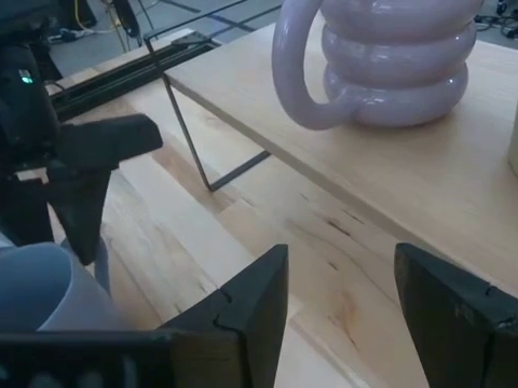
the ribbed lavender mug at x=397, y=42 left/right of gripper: right
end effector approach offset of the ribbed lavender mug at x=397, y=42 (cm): 9.8
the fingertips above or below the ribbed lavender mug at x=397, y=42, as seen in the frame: below
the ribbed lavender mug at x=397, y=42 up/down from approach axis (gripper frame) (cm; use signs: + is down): -6.6
